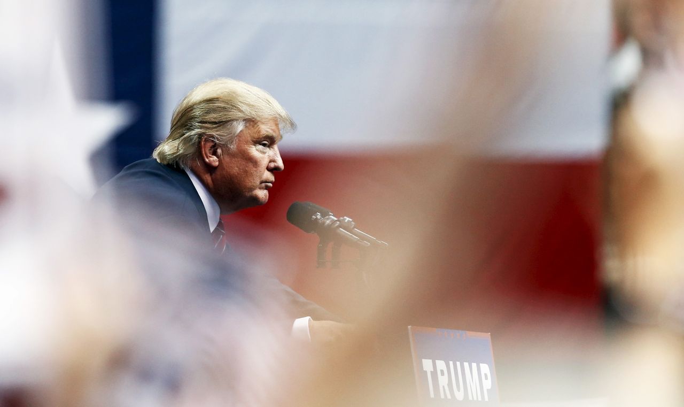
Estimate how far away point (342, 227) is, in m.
9.457
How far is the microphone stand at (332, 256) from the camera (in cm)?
939.8
